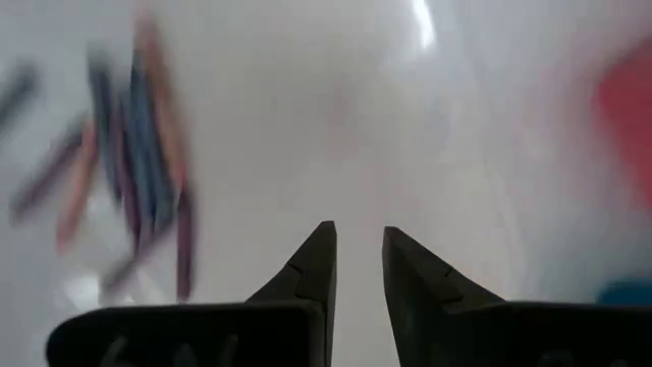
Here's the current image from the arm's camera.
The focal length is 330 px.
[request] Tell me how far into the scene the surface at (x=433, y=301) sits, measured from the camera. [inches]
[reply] 2.6 in
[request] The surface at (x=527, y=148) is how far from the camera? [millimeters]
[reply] 183 mm
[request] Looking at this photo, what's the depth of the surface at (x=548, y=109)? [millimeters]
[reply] 175 mm
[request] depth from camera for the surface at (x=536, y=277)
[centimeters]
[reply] 21.2 cm
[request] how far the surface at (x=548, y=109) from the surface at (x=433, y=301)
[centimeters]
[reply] 15.9 cm
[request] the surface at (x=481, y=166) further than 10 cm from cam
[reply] yes
